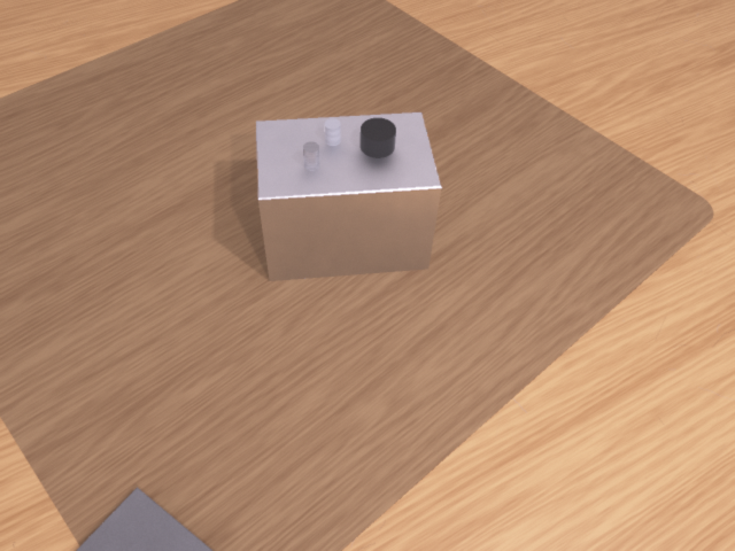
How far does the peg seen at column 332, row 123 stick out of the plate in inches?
0.5
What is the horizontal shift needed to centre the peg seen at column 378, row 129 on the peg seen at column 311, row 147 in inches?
1.5
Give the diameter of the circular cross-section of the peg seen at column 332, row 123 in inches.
0.3
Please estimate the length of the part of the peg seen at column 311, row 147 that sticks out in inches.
0.5
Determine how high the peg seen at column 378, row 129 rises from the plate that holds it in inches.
0.5
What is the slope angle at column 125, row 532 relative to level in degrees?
0
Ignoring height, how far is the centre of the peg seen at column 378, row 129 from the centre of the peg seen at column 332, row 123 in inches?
1.0
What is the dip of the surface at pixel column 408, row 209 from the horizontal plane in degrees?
90
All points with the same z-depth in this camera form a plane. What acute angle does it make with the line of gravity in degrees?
52
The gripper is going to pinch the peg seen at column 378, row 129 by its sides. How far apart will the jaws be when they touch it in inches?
0.8
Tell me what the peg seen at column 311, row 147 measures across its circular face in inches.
0.3
